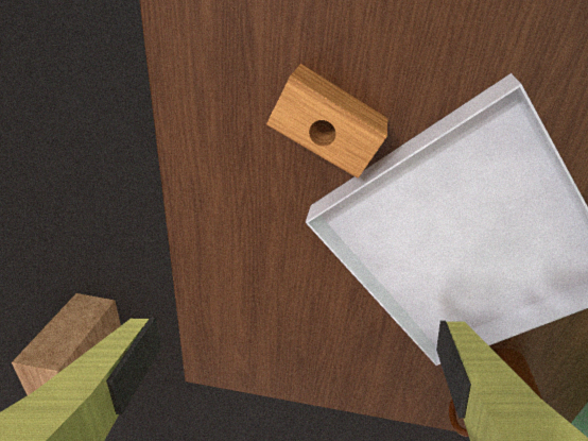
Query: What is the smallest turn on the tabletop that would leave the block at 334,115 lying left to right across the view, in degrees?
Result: 27
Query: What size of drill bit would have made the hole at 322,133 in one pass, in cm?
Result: 3
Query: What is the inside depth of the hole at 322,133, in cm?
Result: 5
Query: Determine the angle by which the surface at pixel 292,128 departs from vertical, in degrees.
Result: 90
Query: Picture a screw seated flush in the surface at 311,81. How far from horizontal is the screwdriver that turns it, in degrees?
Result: 0
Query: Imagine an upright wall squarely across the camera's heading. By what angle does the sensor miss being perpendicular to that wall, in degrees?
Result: 34
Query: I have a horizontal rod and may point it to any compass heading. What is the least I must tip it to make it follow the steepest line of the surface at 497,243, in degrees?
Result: 0
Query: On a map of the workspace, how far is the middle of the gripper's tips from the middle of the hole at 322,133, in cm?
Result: 7
